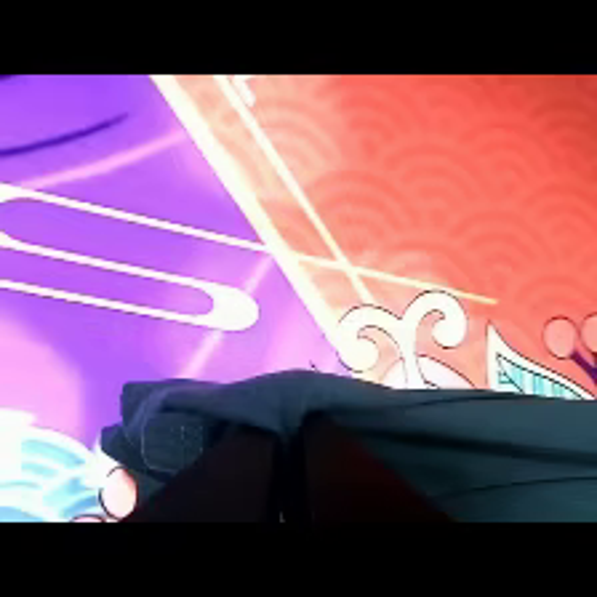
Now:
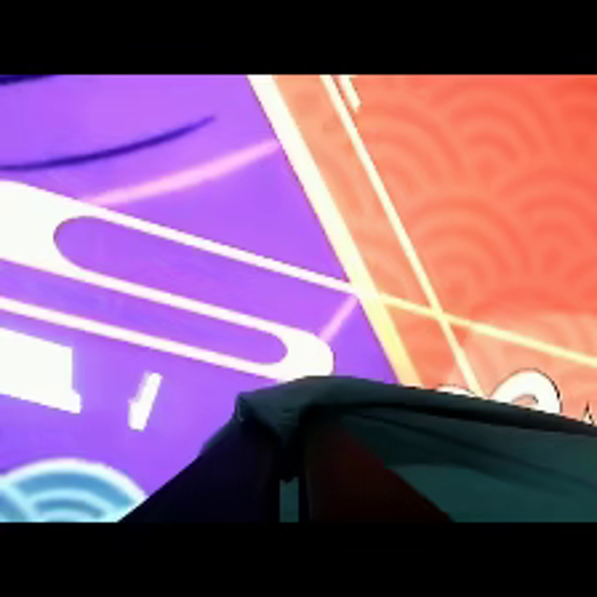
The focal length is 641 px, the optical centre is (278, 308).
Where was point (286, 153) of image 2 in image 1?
[194, 140]
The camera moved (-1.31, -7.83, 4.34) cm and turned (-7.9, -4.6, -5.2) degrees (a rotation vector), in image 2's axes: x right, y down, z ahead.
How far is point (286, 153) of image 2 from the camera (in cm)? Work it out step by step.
Same point in image 1: (194, 140)
Lens distortion: small
Corrected for the turn = (194, 140) rotated by (7.9, 4.6, 5.2) degrees = (263, 38)
Parallax in y = 38 - 153 = -115 px
Pixels from centre = 38 - 308 = -270 px
Depth = (focal length * move down - pixels from centre * move ahead) / parallax = (641 * (-7.83) - (-270) * 4.34) / (-115) = (-5019.03 - (-1171.8)) / (-115) = -3847.23 / (-115) = 33.5 cm
